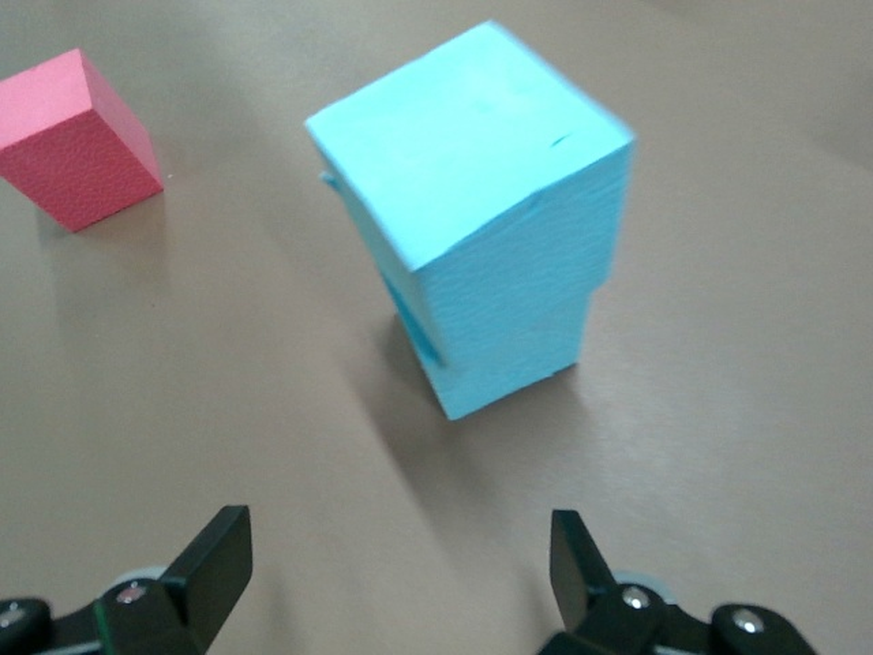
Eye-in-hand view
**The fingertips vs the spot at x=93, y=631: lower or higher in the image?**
higher

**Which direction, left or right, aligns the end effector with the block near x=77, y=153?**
left

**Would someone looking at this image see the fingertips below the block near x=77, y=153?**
yes

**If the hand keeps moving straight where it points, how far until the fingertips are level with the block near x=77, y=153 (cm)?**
12.7

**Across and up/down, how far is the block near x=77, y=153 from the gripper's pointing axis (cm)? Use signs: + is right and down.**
-17.7, -13.8

